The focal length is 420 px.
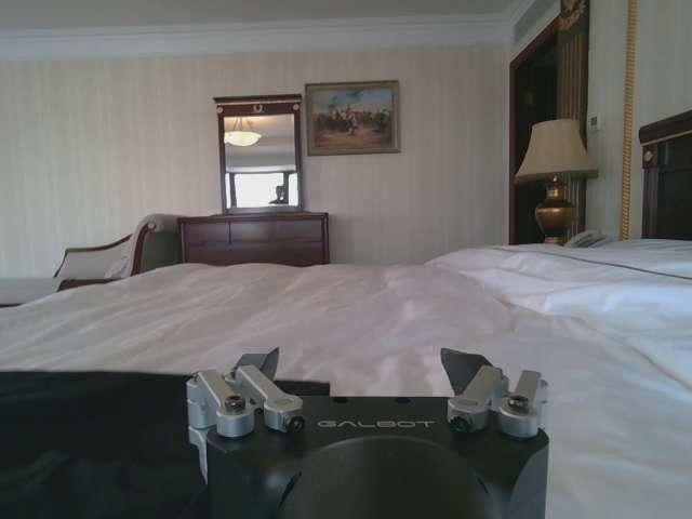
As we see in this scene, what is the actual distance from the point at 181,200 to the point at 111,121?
0.907 meters

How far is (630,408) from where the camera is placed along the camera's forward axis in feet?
1.250

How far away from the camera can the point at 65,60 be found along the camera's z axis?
3625mm

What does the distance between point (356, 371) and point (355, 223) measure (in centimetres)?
326.4

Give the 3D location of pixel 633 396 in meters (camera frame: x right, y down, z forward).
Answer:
(0.281, 0.128, 0.405)

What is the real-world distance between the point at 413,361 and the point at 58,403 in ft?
1.280

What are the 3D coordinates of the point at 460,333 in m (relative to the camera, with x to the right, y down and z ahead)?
(0.182, 0.107, 0.647)

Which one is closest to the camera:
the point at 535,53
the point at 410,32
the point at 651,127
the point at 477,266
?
the point at 477,266

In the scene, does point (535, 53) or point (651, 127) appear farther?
point (535, 53)

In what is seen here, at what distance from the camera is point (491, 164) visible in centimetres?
368.9

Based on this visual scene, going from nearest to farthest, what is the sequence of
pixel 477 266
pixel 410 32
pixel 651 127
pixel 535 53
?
pixel 477 266, pixel 651 127, pixel 535 53, pixel 410 32

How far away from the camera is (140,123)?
367.4cm

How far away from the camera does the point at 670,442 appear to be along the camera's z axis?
1.075 ft

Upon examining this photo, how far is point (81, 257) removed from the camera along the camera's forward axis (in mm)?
3660

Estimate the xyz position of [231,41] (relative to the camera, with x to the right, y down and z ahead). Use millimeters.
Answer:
(-937, -1904, 3605)

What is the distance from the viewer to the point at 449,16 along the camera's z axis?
355.9 cm

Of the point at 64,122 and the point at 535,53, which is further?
the point at 64,122

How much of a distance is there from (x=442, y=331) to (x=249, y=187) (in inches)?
128.70

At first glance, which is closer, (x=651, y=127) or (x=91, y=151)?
(x=651, y=127)

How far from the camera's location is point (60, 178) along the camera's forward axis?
3718mm

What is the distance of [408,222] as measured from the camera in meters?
3.740

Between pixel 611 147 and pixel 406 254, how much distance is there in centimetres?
183.0

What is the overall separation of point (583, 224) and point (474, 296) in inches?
79.93
